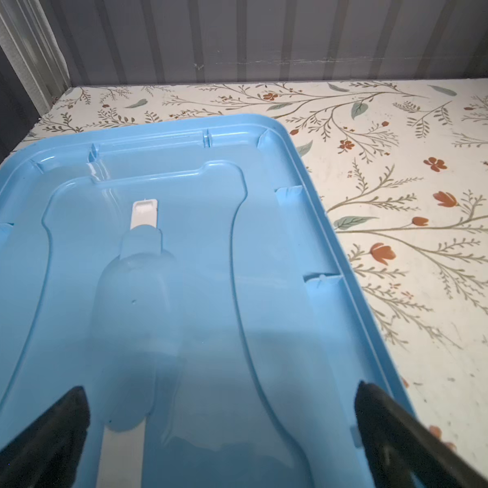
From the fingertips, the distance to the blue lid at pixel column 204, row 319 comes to 0.06 meters.
